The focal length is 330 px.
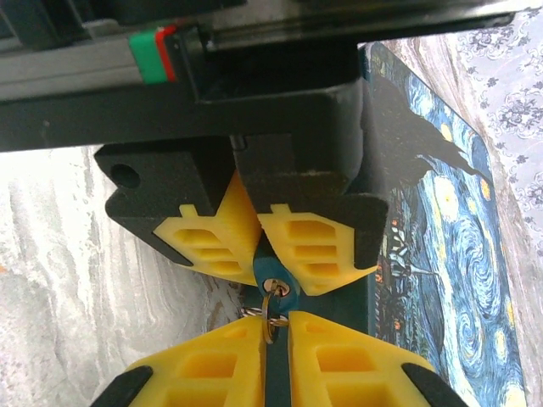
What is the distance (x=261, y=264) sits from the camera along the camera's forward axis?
90 millimetres

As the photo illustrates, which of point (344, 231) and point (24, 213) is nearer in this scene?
point (344, 231)

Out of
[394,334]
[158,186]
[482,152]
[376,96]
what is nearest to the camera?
[158,186]

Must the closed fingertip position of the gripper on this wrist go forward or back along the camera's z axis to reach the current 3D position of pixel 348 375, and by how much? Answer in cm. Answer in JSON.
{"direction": "back", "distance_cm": 3.3}

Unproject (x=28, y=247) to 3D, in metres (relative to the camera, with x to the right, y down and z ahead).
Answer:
(-0.087, 0.016, 0.116)

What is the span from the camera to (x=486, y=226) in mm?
178

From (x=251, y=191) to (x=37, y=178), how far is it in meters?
0.105

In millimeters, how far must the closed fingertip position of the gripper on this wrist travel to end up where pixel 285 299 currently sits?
9

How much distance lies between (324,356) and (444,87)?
386 mm

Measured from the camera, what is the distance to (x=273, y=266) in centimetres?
8.9

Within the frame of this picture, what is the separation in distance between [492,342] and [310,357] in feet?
0.424

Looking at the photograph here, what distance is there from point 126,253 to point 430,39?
0.399m

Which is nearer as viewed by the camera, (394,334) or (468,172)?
(394,334)

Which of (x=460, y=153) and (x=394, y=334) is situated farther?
(x=460, y=153)

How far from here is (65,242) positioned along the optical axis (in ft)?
0.406

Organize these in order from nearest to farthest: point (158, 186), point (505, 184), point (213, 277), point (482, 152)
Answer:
point (158, 186)
point (213, 277)
point (482, 152)
point (505, 184)

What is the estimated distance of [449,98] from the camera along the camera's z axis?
1.218 feet

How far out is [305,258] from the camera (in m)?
0.080

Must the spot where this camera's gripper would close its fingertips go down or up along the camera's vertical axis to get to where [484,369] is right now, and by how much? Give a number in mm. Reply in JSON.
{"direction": "down", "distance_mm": 36}

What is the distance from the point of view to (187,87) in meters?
0.045

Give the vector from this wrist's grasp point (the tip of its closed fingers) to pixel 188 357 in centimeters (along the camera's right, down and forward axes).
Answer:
(-1.9, -0.3, -2.4)

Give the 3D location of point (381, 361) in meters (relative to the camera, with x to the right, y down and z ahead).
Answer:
(0.021, 0.031, 0.065)

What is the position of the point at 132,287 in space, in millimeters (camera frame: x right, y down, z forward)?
(-57, 34, 134)

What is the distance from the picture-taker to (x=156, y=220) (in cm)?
7.4

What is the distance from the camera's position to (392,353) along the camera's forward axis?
0.221 feet

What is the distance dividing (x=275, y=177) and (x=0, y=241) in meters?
0.110

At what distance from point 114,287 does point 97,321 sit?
1.4cm
